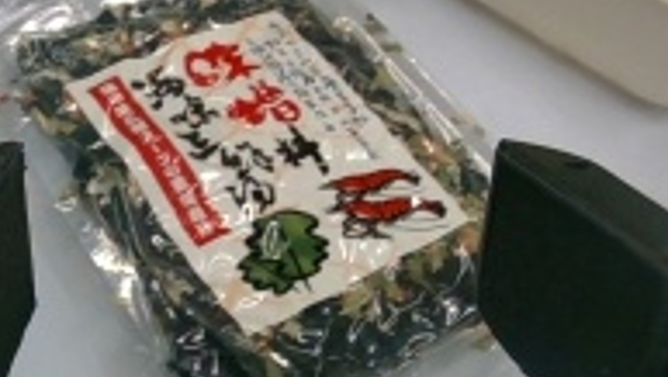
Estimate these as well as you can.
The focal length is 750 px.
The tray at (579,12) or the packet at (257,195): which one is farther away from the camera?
tray

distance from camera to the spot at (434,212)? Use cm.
27.4

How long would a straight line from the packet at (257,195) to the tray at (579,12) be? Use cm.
17.4

